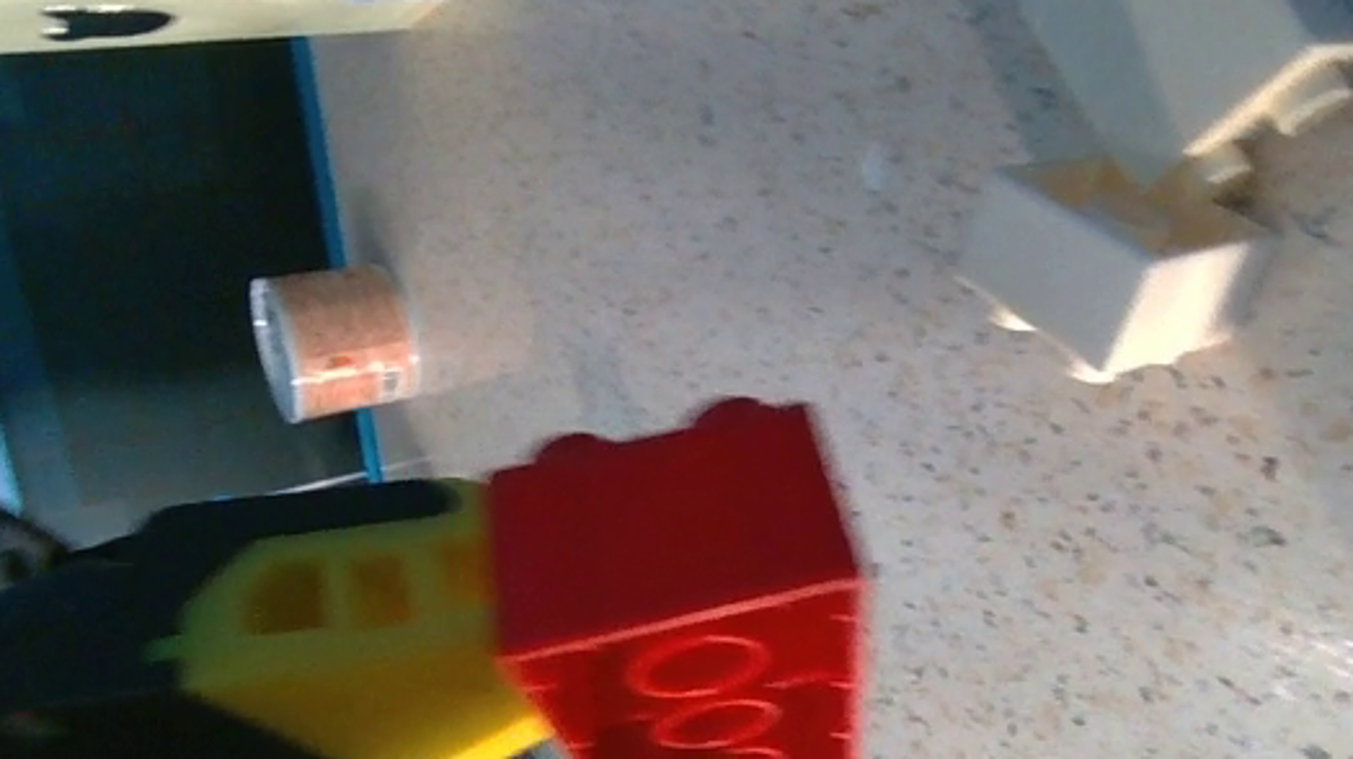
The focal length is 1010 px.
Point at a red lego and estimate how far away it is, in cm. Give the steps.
Position in the image: (677, 569)
Opposite edges: (503, 660), (860, 578)
Apparent size = sqrt((860 - 503)^2 + (660 - 578)^2) = 366 px
True size ≈ 3.0 cm
Distance = focal length * true size / apparent size = 1010 * 3.0 / 366 = 8.3 cm
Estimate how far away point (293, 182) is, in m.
0.659
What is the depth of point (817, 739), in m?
0.114
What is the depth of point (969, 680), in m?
0.228
